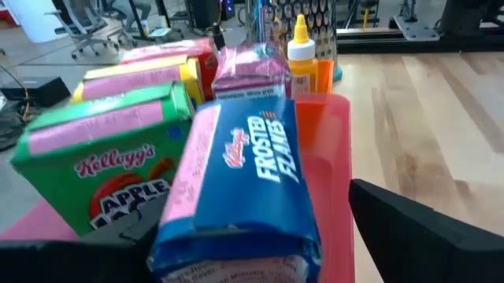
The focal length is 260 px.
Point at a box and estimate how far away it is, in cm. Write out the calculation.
Location: (111, 81)
Edge pixels: (84, 77), (199, 81)
Span in pixels = √((199 - 84)² + (81 - 77)²) = 115 px
True span ≈ 6.9 cm
Distance = focal length · true span / span in pixels = 260 · 6.9 / 115 = 15.6 cm
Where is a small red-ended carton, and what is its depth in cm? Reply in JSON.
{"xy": [198, 48], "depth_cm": 18.7}
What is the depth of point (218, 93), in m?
0.130
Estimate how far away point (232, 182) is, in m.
0.063
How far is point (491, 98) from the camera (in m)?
0.309
